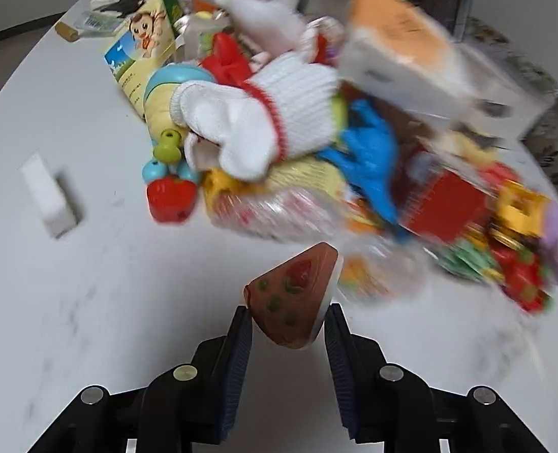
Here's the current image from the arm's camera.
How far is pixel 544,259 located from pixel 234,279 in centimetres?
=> 27.2cm
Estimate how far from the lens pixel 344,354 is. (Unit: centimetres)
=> 8.7cm
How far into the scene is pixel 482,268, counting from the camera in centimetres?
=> 20.4cm
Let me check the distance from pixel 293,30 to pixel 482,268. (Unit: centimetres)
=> 22.6cm
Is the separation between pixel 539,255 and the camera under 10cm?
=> no
